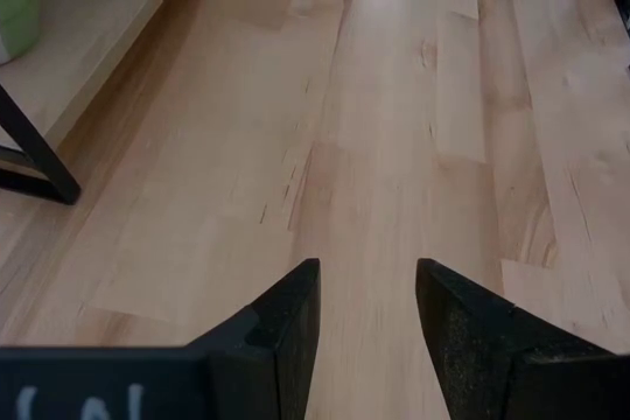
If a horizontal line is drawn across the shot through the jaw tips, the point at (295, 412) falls below it.
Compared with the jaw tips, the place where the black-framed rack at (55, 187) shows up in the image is higher.
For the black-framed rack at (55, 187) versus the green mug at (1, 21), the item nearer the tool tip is the black-framed rack.
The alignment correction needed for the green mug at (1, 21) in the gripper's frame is 16.8 cm to the left and 8.0 cm up.
